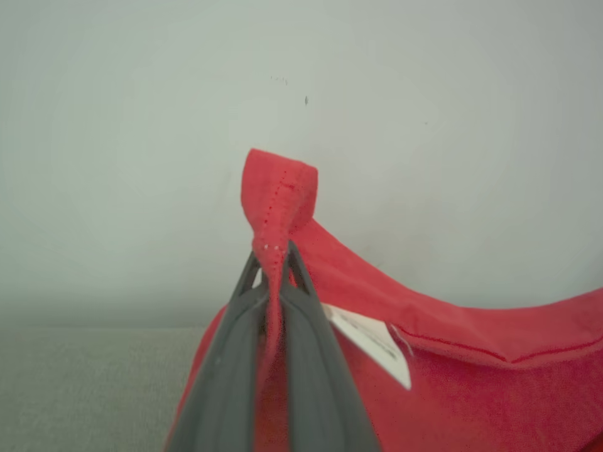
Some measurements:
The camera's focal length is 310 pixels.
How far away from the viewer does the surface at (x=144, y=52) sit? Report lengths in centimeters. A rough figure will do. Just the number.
28
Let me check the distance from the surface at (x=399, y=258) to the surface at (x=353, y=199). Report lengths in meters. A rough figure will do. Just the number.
0.15
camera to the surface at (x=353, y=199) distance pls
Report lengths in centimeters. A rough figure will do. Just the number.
44
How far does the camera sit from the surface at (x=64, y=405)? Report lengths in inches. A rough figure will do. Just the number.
10
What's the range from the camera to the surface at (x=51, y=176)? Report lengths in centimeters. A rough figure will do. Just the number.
33
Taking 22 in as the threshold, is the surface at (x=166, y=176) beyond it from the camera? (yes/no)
no
